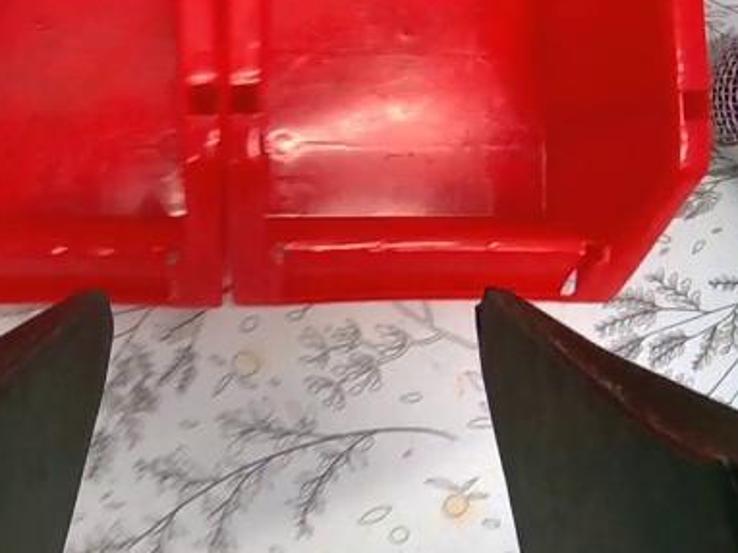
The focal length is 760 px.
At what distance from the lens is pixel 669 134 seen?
0.198m

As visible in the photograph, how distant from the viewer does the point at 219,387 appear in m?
0.259

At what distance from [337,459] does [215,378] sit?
0.167 feet

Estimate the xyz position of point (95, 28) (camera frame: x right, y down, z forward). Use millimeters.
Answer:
(-91, -82, 239)

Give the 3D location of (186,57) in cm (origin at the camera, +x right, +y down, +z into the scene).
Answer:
(-4.3, -5.2, 17.3)

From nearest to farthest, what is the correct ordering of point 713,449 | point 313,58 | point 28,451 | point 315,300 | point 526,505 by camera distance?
1. point 713,449
2. point 28,451
3. point 526,505
4. point 315,300
5. point 313,58

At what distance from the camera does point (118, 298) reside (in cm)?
21.8

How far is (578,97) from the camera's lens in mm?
242

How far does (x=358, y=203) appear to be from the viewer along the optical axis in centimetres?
26.0

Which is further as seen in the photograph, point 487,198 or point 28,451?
point 487,198

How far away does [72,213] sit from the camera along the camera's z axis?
244mm

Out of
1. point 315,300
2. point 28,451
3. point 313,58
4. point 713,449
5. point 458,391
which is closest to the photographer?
point 713,449

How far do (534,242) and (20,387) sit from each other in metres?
0.160

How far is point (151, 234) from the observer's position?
21.1cm

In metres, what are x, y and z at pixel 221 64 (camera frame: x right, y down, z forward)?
(-0.035, -0.050, 0.174)

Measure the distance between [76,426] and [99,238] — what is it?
0.091 metres

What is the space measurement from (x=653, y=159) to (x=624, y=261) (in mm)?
34

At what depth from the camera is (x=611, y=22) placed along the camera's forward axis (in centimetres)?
22.1

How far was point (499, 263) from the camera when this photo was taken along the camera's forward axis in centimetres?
22.9

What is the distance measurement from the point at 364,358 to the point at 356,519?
5.6 centimetres

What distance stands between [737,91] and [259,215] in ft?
0.513

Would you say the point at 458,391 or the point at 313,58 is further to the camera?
the point at 458,391

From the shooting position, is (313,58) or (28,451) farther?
(313,58)
